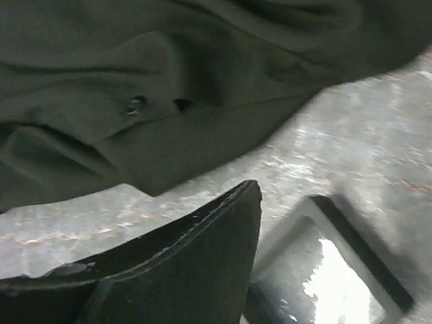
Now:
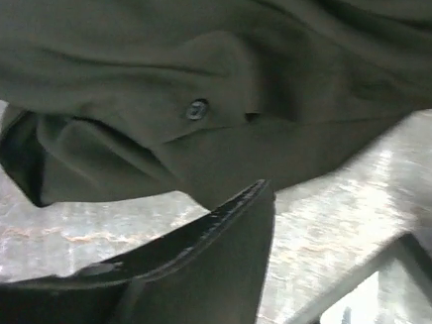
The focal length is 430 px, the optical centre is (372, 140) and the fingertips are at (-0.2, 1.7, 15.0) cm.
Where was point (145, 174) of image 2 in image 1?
[90, 171]
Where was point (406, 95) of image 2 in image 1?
[314, 74]
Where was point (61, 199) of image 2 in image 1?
[14, 205]
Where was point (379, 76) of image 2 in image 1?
[290, 60]
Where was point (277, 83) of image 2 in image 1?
[203, 74]
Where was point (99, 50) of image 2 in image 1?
[41, 58]
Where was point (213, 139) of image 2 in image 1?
[150, 130]
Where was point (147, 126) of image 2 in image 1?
[89, 125]
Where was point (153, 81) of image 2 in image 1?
[93, 84]
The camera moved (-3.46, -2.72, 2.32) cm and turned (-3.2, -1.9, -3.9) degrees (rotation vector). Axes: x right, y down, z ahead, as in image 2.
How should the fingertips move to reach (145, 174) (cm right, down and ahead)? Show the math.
Match in image 1: (90, 171)
Lens distortion: small
With the camera's turn undone = (90, 171) rotated by (3.2, 1.9, 3.9) degrees = (110, 128)
Shift in y = 128 - 174 = -46 px
Pixels from centre = 128 - 140 = -12 px
Depth = (focal length * move down - pixels from centre * move ahead) / shift = (430 * (-2.72) - (-12) * 2.32) / (-46) = (-1169.6 - (-27.84)) / (-46) = -1141.76 / (-46) = 24.8 cm
Right of the camera = (x - centre x) * depth / focal length = (145 - 372) * 24.8 / 430 = -13.1 cm
Down from the camera = (y - centre y) * depth / focal length = (174 - 140) * 24.8 / 430 = 2.0 cm
From the fingertips = (right, down, depth) - fingertips = (-13.1, 2.0, 24.8) - (-0.2, 1.7, 15.0) = (-12.9, 0.3, 9.8) cm
Would the fingertips close on that exact spot? no
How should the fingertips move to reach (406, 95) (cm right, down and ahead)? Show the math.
Match in image 1: (314, 74)
Lens distortion: small
With the camera's turn undone = (314, 74) rotated by (3.2, 1.9, 3.9) degrees = (333, 46)
Shift in x = 333 - 406 = -73 px
Pixels from centre = 333 - 372 = -39 px
Depth = (focal length * move right - pixels from centre * move ahead) / shift = (430 * (-3.46) - (-39) * 2.32) / (-73) = (-1487.8 - (-90.48)) / (-73) = -1397.32 / (-73) = 19.1 cm
Right of the camera = (x - centre x) * depth / focal length = (406 - 372) * 19.1 / 430 = 1.5 cm
Down from the camera = (y - centre y) * depth / focal length = (95 - 140) * 19.1 / 430 = -2.0 cm
From the fingertips = (right, down, depth) - fingertips = (1.5, -2.0, 19.1) - (-0.2, 1.7, 15.0) = (1.7, -3.7, 4.1) cm
Would the fingertips close on that exact spot? no
